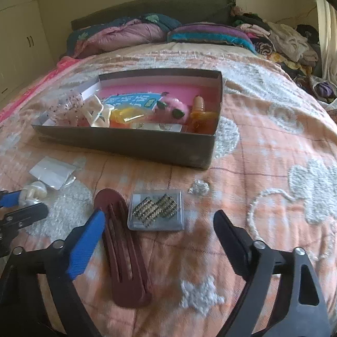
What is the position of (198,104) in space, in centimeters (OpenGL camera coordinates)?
(4.1, 8.6, -19.9)

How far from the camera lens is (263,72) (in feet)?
1.269

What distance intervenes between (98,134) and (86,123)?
2.92 inches

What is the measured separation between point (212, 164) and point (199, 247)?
8.4cm

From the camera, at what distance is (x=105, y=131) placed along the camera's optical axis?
0.151 metres

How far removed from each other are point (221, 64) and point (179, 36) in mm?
706

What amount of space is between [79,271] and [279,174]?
0.195m

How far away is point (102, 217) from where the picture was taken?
0.108 metres

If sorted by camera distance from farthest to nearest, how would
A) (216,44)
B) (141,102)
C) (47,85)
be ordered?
(216,44) > (47,85) > (141,102)

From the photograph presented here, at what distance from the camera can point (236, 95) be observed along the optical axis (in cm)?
25.3

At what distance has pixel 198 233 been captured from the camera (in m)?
0.122

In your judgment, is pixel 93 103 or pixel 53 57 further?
pixel 53 57

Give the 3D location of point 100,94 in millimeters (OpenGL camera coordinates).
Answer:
(-156, 174, -318)

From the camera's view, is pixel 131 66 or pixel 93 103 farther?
pixel 131 66

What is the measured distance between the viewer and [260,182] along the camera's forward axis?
143mm

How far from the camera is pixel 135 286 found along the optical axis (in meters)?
0.090

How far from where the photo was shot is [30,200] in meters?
0.121
